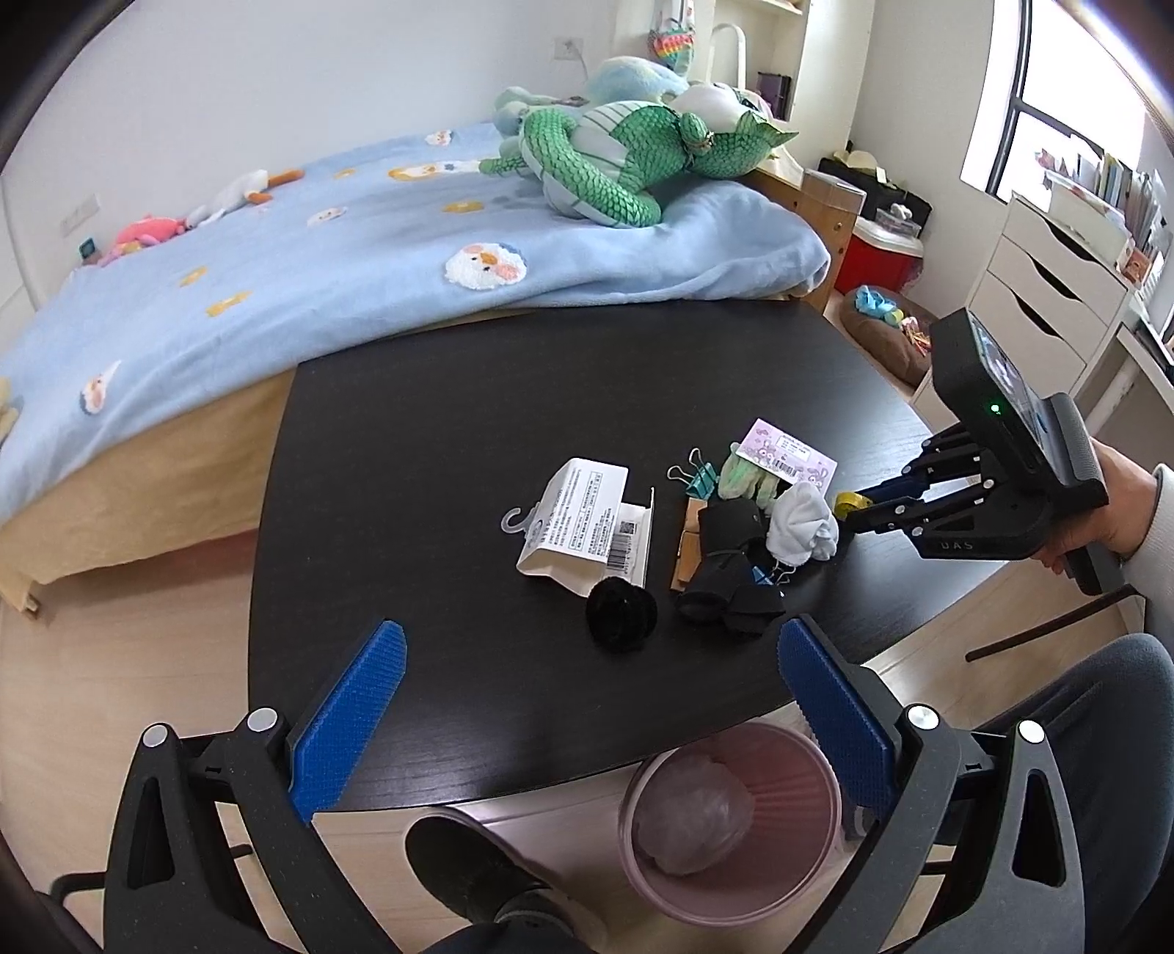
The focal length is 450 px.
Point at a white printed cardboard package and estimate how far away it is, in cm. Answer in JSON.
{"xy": [585, 534], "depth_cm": 22.6}
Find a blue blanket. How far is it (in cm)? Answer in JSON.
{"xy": [393, 236], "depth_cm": 49.7}
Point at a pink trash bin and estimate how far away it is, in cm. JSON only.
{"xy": [784, 770], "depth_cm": 38.2}
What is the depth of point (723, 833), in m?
0.426
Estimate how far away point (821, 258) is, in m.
0.428
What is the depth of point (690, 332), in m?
0.414
